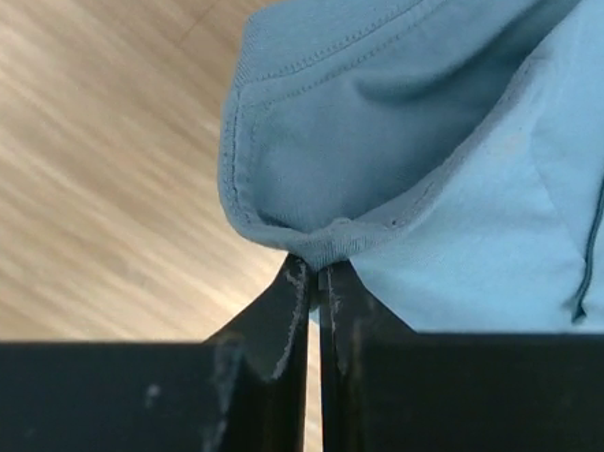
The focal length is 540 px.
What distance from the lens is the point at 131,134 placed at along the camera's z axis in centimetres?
19.0

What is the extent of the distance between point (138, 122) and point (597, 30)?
0.568ft

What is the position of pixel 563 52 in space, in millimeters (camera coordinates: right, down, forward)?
(97, -64, 190)

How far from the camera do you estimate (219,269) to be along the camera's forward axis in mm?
215

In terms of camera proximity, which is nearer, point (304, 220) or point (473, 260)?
point (304, 220)

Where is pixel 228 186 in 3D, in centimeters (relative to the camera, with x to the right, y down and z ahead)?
(-2.4, -1.3, 18.1)

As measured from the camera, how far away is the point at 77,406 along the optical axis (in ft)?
0.108

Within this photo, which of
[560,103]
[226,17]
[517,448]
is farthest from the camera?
[560,103]

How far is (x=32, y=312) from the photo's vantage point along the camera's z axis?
0.686 feet

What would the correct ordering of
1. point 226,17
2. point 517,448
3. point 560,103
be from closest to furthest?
point 517,448 → point 226,17 → point 560,103

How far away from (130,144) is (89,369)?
0.168 meters

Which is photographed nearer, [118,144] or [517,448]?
[517,448]

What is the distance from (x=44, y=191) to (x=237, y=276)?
76 mm

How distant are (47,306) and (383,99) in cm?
14.8

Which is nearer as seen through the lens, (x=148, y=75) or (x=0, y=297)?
(x=148, y=75)

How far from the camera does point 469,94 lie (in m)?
0.197

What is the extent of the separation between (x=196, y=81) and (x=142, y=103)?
0.78 inches

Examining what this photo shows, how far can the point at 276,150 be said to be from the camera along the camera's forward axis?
188 millimetres

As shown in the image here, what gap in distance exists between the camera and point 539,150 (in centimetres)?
20.6

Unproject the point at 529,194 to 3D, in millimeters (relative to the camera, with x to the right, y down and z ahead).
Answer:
(91, -13, 210)

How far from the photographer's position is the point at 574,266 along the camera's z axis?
227mm

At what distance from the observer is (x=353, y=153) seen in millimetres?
195
